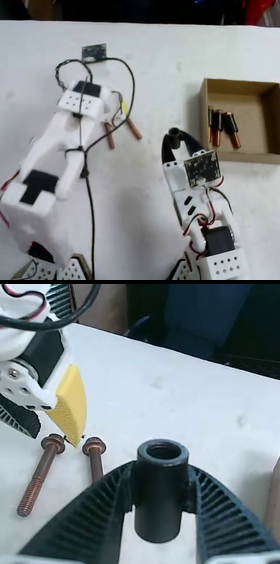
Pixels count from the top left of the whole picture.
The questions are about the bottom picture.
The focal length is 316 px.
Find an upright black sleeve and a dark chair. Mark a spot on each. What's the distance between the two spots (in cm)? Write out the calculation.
Upright black sleeve: pixel (161, 487), depth: about 12.1 cm
Dark chair: pixel (249, 300), depth: about 52.3 cm
Gap in the image plane: about 26.0 cm
Depth gap = 52.3 - 12.1 = 40.2 cm
Distance = sqrt(gap in the image plane^2 + depth gap^2) = sqrt(26.0^2 + 40.2^2) = 47.9 cm
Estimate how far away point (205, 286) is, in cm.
46.5
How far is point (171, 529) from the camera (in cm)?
13.2
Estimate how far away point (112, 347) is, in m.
0.454
